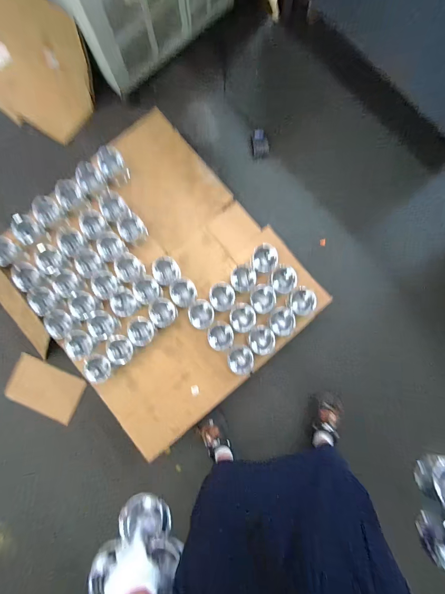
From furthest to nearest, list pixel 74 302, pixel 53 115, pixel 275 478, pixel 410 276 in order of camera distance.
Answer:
pixel 410 276 → pixel 53 115 → pixel 74 302 → pixel 275 478

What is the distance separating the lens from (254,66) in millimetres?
1388

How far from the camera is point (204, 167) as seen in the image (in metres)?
1.15

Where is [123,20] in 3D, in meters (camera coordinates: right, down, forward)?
(-0.345, -0.962, 1.044)

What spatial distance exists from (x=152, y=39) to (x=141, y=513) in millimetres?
1619

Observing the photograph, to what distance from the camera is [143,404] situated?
1122mm

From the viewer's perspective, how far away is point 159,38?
123.9 cm

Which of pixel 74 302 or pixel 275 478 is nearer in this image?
pixel 275 478

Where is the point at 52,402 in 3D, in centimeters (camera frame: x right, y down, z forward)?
(-73.7, 45.8, 129.8)

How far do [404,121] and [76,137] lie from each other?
1.57 metres

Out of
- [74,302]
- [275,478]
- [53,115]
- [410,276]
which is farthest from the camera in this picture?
[410,276]

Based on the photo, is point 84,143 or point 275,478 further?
point 84,143

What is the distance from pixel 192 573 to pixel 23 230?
1.17 m

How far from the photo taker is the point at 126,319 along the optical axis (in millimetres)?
1131

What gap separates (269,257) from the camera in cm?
110.2

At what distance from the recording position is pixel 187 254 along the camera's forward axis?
1184 millimetres

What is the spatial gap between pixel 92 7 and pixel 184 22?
1.515 ft

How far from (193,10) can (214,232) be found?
0.95m

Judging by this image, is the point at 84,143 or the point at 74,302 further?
the point at 84,143

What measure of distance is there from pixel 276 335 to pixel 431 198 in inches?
42.77

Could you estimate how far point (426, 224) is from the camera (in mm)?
1504

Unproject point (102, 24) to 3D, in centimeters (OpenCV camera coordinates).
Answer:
(-40.5, -91.8, 100.8)

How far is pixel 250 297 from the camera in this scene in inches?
43.05
